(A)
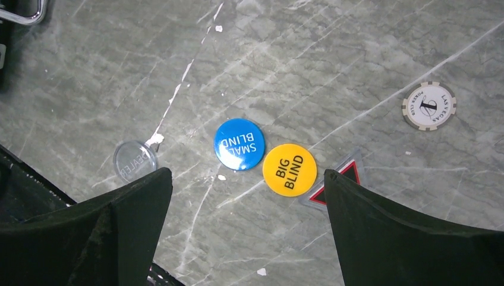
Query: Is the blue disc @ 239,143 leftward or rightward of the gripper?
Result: Left, no doubt.
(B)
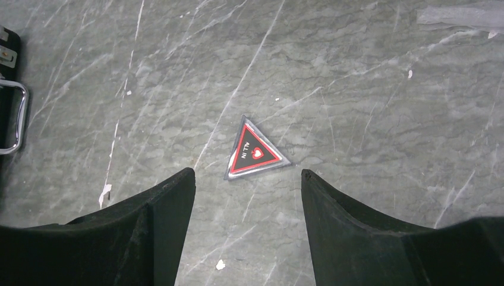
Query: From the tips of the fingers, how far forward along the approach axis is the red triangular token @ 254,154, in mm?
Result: 82 mm forward.
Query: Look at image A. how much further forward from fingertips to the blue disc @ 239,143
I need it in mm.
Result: Approx. 75 mm.
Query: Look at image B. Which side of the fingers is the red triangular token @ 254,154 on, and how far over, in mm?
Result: Maybe 3 mm to the right.
